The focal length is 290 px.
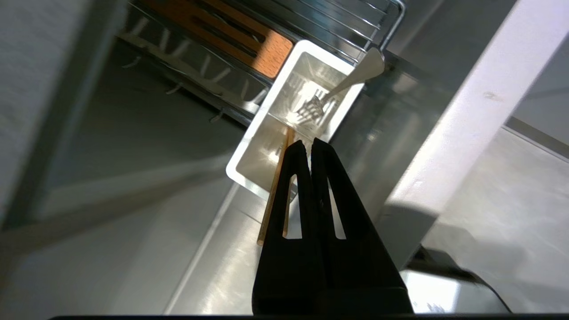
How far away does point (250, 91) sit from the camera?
1.287ft
